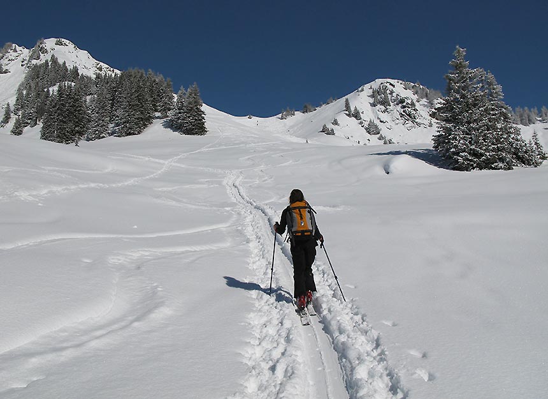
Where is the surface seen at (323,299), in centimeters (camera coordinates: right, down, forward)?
(89, 179, 591)

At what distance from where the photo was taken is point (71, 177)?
1528 cm

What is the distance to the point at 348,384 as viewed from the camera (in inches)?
144

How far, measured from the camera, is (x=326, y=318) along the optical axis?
17.0ft

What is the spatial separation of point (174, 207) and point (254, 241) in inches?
206

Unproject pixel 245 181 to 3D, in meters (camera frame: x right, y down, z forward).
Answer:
(-1.93, -1.22, 22.31)

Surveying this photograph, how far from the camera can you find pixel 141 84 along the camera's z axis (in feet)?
194

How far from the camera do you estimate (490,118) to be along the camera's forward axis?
2178 centimetres

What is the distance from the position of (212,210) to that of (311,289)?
890 cm

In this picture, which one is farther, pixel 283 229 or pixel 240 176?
pixel 240 176

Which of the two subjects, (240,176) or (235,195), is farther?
(240,176)

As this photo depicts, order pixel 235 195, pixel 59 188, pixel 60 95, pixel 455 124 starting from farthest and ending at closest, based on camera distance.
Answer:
pixel 60 95, pixel 455 124, pixel 235 195, pixel 59 188

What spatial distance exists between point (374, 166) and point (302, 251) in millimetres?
18437

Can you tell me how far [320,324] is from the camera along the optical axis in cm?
513

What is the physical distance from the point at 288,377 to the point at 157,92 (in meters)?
69.0

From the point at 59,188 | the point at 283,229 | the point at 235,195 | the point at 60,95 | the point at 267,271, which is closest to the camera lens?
the point at 283,229

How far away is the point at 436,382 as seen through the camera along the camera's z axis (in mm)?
3459

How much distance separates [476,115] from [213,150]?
26161 millimetres

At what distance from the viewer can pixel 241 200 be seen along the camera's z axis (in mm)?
16391

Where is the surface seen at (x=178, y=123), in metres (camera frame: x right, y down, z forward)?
(-15.88, -12.55, 54.19)

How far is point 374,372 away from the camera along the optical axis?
3.77 meters

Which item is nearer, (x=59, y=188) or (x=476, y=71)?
(x=59, y=188)

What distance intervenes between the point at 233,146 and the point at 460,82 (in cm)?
2608
